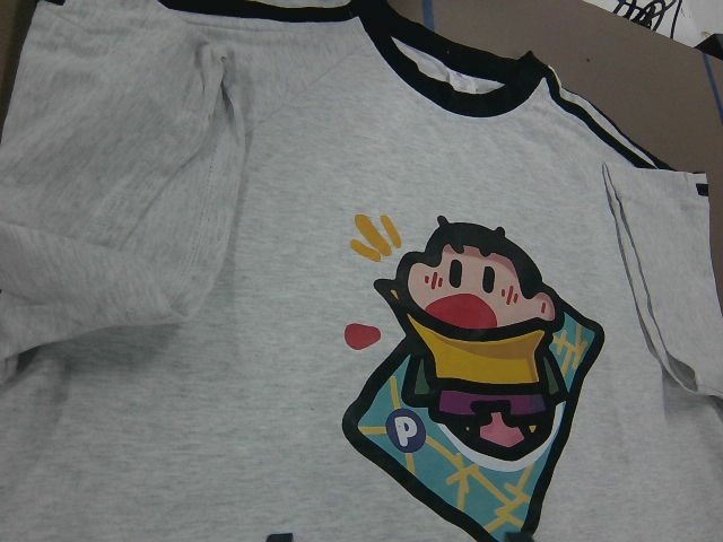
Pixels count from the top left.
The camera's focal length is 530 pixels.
Less than 50 centimeters from the camera: is that where the tucked-in sleeve @ (113, 203) is?
A: No
B: Yes
Answer:
B
Less than 80 centimeters from the camera: is that where the point at (381, 353) is?
A: No
B: Yes
Answer:
B
Less than 18 centimeters from the camera: is that where the point at (306, 140) is?
A: Yes
B: No
Answer:
B
Less than 10 centimeters from the camera: is that where the point at (267, 303) is?
A: No
B: Yes
Answer:
A
